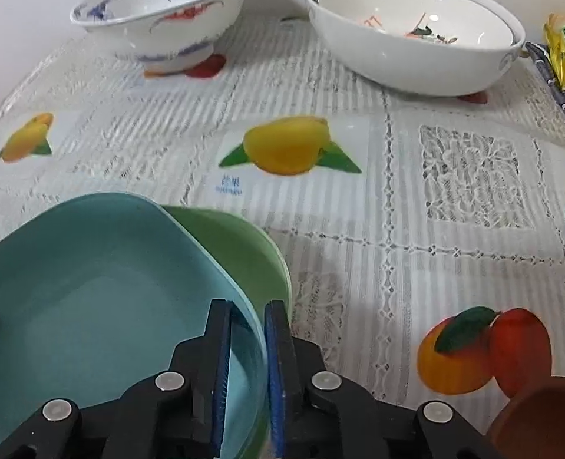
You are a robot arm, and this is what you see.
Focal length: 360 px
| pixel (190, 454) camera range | 62 mm |
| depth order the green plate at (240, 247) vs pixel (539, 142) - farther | pixel (539, 142) |
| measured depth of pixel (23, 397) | 126 mm |
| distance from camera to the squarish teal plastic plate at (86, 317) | 144 mm |
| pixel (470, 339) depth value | 162 mm |
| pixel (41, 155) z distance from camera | 256 mm |
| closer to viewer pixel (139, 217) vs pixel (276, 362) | pixel (276, 362) |
